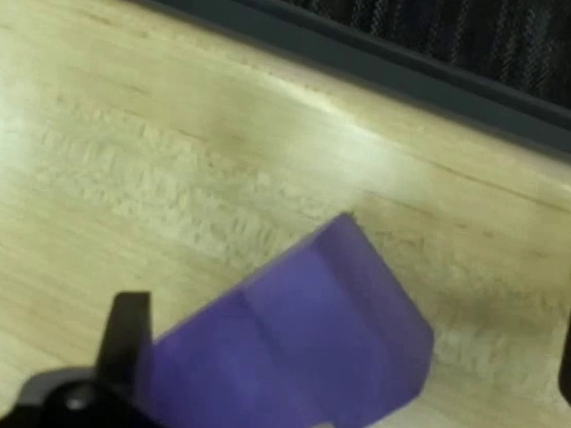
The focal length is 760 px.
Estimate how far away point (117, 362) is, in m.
0.125
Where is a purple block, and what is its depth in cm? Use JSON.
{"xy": [302, 355], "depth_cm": 15.8}
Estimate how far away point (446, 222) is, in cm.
17.8
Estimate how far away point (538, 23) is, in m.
1.070
